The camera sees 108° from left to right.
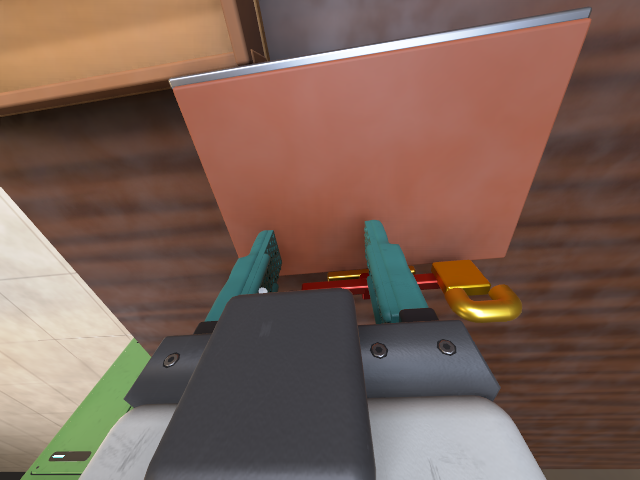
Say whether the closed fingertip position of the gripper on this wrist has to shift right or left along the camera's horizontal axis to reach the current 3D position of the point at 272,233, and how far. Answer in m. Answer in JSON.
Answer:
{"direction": "left", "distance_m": 0.031}

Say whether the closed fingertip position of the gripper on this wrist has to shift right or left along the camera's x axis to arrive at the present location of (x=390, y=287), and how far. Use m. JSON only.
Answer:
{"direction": "right", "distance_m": 0.029}

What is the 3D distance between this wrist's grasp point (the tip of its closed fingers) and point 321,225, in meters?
0.017

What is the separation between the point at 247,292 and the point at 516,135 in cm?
17.1

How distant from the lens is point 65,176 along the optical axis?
0.225 meters

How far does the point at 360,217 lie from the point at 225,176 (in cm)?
9.5

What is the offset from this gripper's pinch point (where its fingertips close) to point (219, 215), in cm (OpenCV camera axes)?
(-10.5, -2.7, 8.4)

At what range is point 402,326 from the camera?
6.9 cm

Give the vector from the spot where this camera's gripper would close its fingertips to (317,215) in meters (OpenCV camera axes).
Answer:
(-0.002, -0.019, 0.007)

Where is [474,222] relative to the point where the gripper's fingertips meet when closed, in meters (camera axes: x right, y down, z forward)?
(0.109, -0.014, 0.007)

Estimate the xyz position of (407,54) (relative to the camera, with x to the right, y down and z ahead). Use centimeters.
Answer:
(4.4, -9.3, 11.6)

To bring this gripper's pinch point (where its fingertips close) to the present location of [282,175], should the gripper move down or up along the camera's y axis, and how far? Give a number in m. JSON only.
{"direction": "up", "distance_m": 0.044}

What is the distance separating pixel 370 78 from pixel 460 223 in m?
0.113

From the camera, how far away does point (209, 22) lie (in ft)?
0.502

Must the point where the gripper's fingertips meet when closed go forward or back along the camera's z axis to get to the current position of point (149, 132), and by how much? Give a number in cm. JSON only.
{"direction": "forward", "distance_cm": 4.3}

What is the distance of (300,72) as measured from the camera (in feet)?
0.398

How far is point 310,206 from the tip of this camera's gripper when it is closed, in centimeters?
2.7

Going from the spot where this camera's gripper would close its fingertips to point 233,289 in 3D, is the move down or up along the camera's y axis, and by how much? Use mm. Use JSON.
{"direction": "down", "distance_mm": 21}

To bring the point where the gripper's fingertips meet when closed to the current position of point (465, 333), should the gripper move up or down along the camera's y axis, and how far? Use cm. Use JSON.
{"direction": "down", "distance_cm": 2.4}

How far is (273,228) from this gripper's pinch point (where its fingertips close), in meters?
0.039
